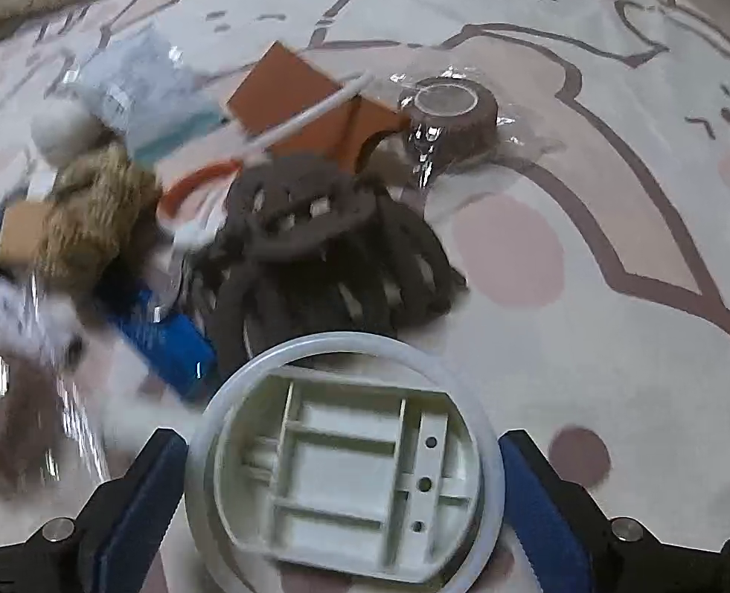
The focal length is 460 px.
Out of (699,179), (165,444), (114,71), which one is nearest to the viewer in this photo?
(165,444)

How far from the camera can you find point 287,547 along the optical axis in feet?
0.330

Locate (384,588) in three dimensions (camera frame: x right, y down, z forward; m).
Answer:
(0.006, 0.075, 0.102)

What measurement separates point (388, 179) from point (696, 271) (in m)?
0.139

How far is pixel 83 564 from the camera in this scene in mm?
56

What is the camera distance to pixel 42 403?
4.94 inches

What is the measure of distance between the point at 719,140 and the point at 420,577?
28.2 centimetres

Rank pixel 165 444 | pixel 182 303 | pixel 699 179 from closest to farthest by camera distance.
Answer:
1. pixel 165 444
2. pixel 182 303
3. pixel 699 179

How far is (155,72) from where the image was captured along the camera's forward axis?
230 millimetres

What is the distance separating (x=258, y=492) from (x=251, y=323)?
4.8cm

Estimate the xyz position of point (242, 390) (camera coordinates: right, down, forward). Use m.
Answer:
(-0.031, 0.024, 0.113)

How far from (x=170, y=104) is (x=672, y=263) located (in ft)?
0.866

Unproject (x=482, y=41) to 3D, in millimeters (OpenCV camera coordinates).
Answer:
(83, -177, 276)

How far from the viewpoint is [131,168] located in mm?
173

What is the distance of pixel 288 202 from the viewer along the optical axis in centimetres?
13.0

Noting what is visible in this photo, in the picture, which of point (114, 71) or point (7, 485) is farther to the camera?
point (114, 71)

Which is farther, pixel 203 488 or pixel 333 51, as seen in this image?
pixel 333 51

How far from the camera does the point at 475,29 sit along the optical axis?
0.290m

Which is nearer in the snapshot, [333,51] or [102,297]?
[102,297]

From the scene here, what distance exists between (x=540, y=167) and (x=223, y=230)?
14.4cm

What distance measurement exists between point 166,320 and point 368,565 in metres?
0.107

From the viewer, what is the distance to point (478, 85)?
0.200 metres

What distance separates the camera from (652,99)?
0.762 feet
